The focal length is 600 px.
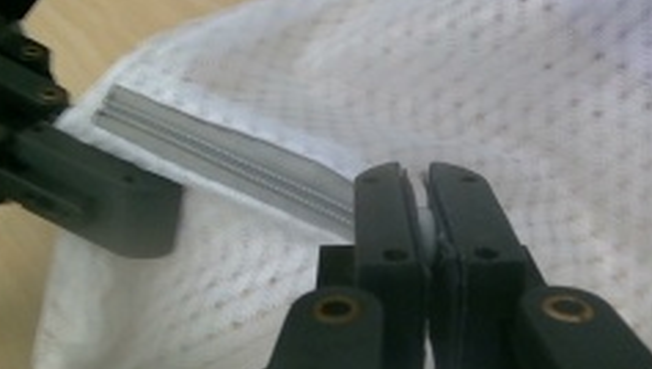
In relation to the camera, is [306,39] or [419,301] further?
[306,39]

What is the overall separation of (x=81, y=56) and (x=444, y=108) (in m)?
0.276

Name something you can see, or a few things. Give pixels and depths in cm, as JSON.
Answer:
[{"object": "zipper", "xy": [235, 161], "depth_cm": 12.8}]

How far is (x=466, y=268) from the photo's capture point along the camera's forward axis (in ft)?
0.240

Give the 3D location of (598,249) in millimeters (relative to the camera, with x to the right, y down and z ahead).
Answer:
(65, 15, 139)

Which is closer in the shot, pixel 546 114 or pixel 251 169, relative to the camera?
pixel 251 169

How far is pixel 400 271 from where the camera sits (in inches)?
2.94

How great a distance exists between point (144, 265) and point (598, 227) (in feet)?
0.364

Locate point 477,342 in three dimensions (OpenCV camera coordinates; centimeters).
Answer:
(1.9, 2.0, 7.5)

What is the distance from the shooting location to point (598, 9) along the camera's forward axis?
0.154 m

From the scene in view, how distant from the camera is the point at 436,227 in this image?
87 millimetres

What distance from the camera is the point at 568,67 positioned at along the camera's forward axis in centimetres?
15.7

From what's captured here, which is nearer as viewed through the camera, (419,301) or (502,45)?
(419,301)

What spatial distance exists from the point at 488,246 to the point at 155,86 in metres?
0.093

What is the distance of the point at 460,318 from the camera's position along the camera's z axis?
0.246 ft

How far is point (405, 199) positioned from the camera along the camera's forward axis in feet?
0.300

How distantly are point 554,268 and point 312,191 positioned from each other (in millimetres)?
59

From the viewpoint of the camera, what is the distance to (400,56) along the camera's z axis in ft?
0.564
